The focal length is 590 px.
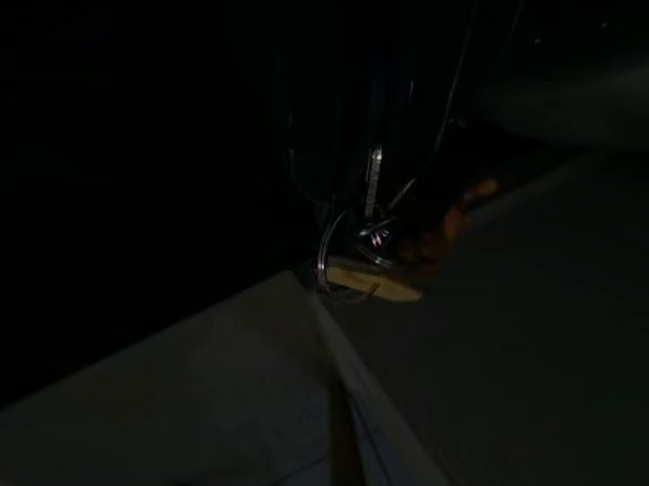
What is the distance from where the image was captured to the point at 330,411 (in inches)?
36.31

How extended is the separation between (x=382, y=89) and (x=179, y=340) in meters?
0.823

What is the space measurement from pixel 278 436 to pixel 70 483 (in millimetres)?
325

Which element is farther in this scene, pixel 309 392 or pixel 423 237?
pixel 309 392

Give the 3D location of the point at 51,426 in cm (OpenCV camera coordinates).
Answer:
(-40.0, 26.8, 84.6)

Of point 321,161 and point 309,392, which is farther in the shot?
point 309,392

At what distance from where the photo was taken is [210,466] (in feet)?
3.032

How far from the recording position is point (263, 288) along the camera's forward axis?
855 mm

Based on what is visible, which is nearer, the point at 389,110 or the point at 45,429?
the point at 389,110

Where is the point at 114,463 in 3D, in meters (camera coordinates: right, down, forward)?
(-0.320, 0.336, 0.885)

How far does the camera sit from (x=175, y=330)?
84.6 centimetres

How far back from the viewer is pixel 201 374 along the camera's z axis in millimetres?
874

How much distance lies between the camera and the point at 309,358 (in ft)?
2.968

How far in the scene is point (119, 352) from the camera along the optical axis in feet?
2.744

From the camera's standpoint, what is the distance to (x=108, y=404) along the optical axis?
0.855 meters

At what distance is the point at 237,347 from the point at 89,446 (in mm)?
269

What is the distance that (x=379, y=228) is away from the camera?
0.089 meters

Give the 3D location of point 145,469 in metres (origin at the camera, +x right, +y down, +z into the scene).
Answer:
(-0.276, 0.350, 0.900)

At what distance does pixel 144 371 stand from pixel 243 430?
18.4 cm

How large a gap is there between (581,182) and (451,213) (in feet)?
2.573

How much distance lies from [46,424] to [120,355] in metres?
0.154
